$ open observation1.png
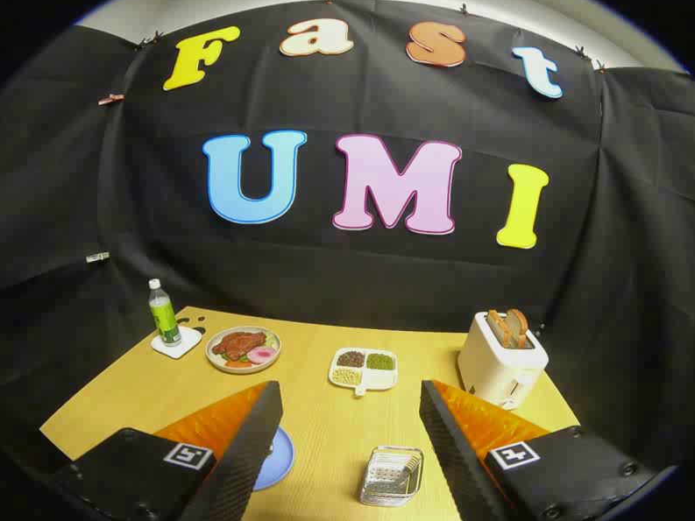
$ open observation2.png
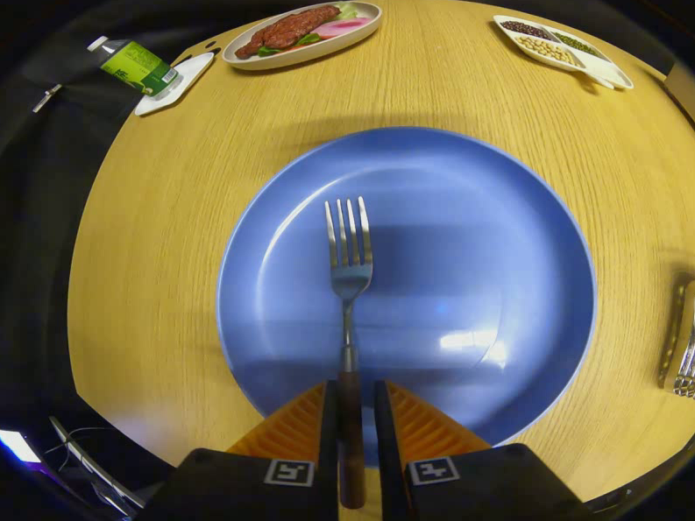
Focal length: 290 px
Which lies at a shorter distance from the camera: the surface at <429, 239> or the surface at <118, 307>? The surface at <429, 239>.
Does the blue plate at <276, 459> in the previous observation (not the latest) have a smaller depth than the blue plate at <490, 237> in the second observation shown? No.
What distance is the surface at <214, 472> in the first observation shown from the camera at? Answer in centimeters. About 5.7 centimetres.
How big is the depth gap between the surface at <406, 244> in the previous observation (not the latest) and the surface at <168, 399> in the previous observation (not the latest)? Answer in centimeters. About 35.7 centimetres.
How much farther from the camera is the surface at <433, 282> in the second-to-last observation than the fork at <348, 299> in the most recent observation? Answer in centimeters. 70.2 centimetres.
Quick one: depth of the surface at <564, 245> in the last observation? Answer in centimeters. About 12.2 centimetres.
